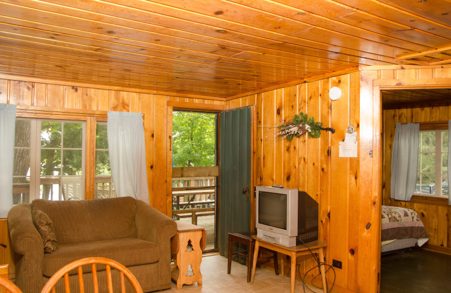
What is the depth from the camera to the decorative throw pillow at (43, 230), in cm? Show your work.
Edges: (35, 208), (52, 253)
Physical span across the line of sight ≈ 41.5 cm
Apparent span = √((52 − 35)² + (253 − 208)²) = 48 px
Focal length ≈ 380 px
Depth = focal length × physical span ÷ apparent span = 380 × 41.5 ÷ 48 = 328.5 cm
